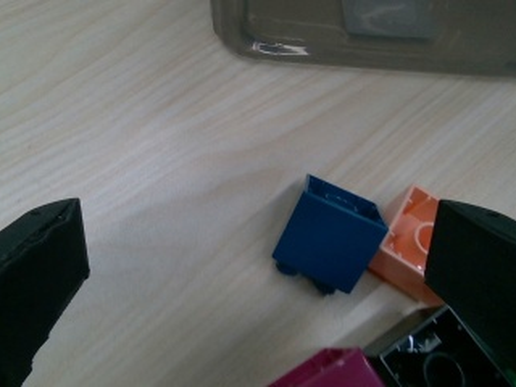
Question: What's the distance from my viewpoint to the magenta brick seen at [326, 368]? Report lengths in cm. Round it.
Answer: 10 cm.

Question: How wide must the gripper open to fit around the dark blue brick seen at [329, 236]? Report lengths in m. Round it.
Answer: 0.03 m.

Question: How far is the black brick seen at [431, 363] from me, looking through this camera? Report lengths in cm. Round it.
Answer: 11 cm.

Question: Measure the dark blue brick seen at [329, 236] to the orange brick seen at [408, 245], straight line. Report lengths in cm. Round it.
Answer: 3 cm.

